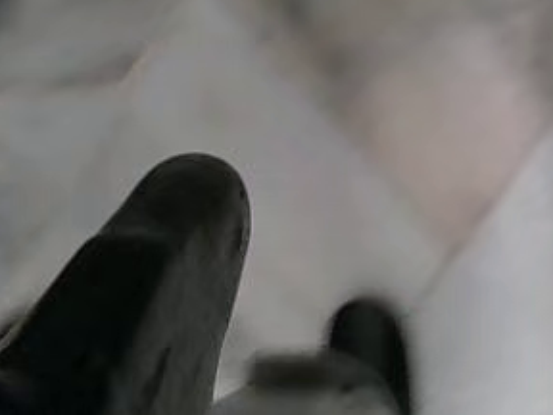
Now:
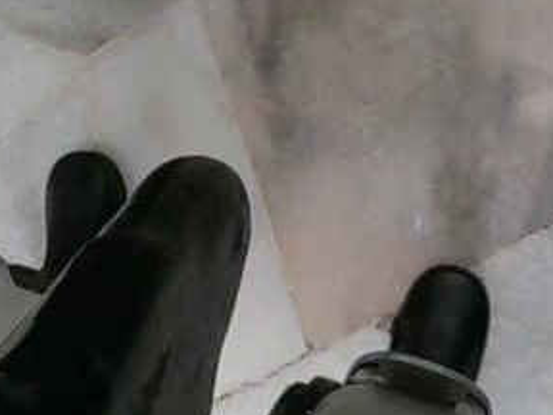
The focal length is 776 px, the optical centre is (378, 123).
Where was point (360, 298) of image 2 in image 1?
[476, 185]
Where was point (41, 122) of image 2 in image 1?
[105, 161]
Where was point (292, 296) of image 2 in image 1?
[413, 212]
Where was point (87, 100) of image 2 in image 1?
[141, 122]
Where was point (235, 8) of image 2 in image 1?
out of view
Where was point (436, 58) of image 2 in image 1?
out of view
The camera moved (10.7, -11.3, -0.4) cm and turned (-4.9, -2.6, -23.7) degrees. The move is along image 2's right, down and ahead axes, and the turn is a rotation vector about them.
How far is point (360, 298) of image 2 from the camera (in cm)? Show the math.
Same point in image 1: (476, 185)
Lens distortion: small
With the camera's turn undone = (476, 185) rotated by (4.9, 2.6, 23.7) degrees = (491, 162)
Shift in y = 162 - 298 = -136 px
Pixels from centre = 162 - 123 = 39 px
Depth = (focal length * move down - pixels from centre * move ahead) / shift = (776 * (-11.3) - 39 * (-0.4)) / (-136) = (-8768.8 - (-15.6)) / (-136) = -8753.2 / (-136) = 64.4 cm
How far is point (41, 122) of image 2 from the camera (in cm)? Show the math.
Same point in image 1: (105, 161)
Lens distortion: small
With the camera's turn undone = (105, 161) rotated by (4.9, 2.6, 23.7) degrees = (163, -8)
Shift in y = -8 - 122 = -130 px
Pixels from centre = -8 - 123 = -131 px
Depth = (focal length * move down - pixels from centre * move ahead) / shift = (776 * (-11.3) - (-131) * (-0.4)) / (-130) = (-8768.8 - 52.4) / (-130) = -8821.2 / (-130) = 67.9 cm
